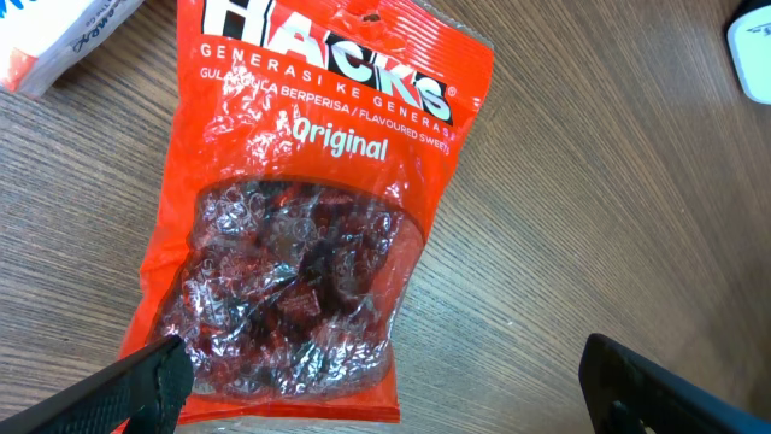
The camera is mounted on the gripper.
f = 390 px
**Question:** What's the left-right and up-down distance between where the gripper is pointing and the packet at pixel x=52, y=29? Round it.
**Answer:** 0.07 metres to the left / 0.07 metres up.

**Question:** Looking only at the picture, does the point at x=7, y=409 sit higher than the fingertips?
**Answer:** No.

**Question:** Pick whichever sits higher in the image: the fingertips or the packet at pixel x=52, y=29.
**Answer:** The packet at pixel x=52, y=29.

